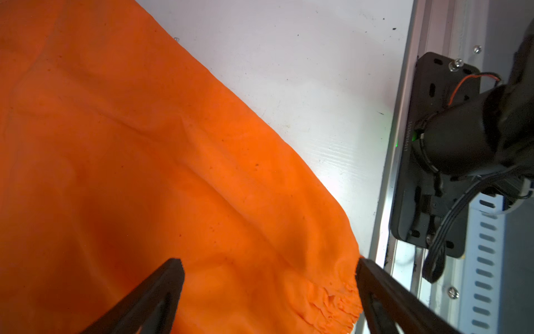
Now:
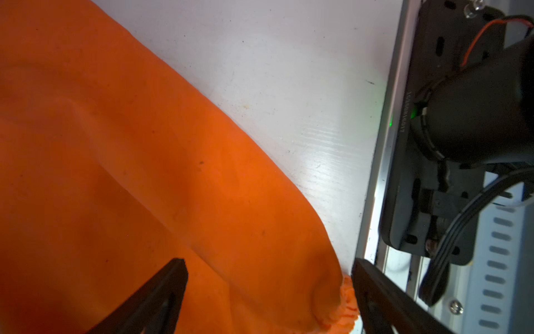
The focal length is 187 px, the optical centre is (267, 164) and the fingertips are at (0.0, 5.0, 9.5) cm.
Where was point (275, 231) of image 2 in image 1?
[311, 218]
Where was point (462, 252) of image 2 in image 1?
[456, 246]
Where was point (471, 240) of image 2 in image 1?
[462, 238]
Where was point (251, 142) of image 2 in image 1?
[292, 152]
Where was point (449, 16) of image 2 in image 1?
[438, 69]
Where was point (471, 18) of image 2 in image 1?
[454, 71]
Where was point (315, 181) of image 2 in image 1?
[339, 185]
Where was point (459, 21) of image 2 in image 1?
[445, 73]
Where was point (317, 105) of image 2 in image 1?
[341, 128]
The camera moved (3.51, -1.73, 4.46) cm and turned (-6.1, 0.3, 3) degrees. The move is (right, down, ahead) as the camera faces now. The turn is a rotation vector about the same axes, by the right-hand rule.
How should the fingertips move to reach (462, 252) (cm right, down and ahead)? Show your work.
Match in image 1: (456, 246)
Lens distortion: small
Corrected for the turn = (456, 246) rotated by (6.1, -0.3, -3) degrees = (451, 214)
Shift in y = 214 - 252 = -38 px
Pixels from centre = 214 - 164 = 50 px
Depth = (focal length * move down - pixels from centre * move ahead) / shift = (187 * (-1.73) - 50 * 4.46) / (-38) = (-323.51 - 223) / (-38) = -546.51 / (-38) = 14.4 cm
Right of the camera: about 15.1 cm
Down from the camera: about 6.4 cm
Offset = (right, down, depth) - fingertips = (15.1, 6.4, 14.4) - (0.0, 5.0, 9.5) = (15.1, 1.4, 4.9) cm
Between the fingers? no
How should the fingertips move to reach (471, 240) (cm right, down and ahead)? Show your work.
Match in image 1: (462, 238)
Lens distortion: small
Corrected for the turn = (462, 238) rotated by (6.1, -0.3, -3) degrees = (457, 206)
Shift in y = 206 - 240 = -34 px
Pixels from centre = 206 - 164 = 42 px
Depth = (focal length * move down - pixels from centre * move ahead) / shift = (187 * (-1.73) - 42 * 4.46) / (-34) = (-323.51 - 187.32) / (-34) = -510.83 / (-34) = 15.0 cm
Right of the camera: about 16.4 cm
Down from the camera: about 5.7 cm
Offset = (right, down, depth) - fingertips = (16.4, 5.7, 15.0) - (0.0, 5.0, 9.5) = (16.4, 0.7, 5.5) cm
Between the fingers? no
